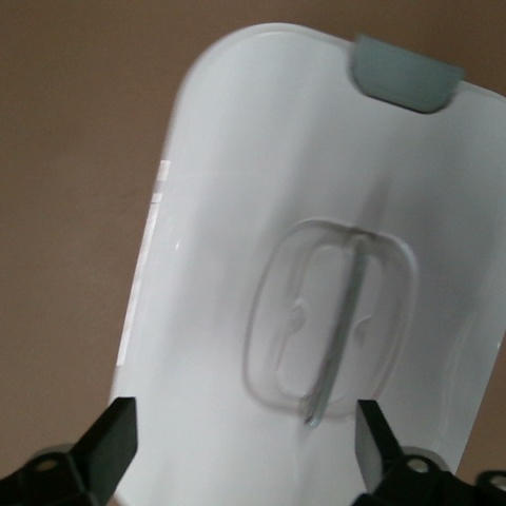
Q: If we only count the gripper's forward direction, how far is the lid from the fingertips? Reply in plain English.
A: Approx. 10.5 centimeters.
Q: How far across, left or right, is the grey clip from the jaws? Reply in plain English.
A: 8.3 centimeters to the right, roughly.
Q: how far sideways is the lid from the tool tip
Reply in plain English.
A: 5.2 centimeters to the right to line up with the lid.
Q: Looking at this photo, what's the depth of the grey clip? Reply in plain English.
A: 24.9 centimeters or so.
